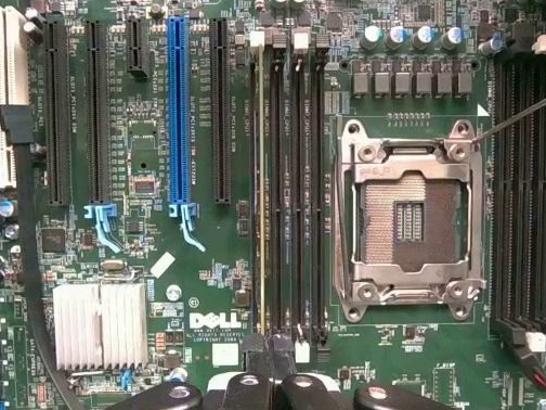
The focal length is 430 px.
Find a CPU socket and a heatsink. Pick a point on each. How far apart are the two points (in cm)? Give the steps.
CPU socket: at (408, 194), depth ≈ 21.7 cm
Heatsink: at (100, 328), depth ≈ 21.5 cm
Difference in the image plane ≈ 17.1 cm
Depth difference = 21.7 - 21.5 = 0.2 cm
Distance = √(difference in the image plane² + depth difference²) = √(17.1² + 0.2²) = 17.1 cm
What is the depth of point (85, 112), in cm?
21.7
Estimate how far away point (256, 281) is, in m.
0.218
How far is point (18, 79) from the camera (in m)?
0.206
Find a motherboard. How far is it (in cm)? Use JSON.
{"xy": [263, 162], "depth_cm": 21.6}
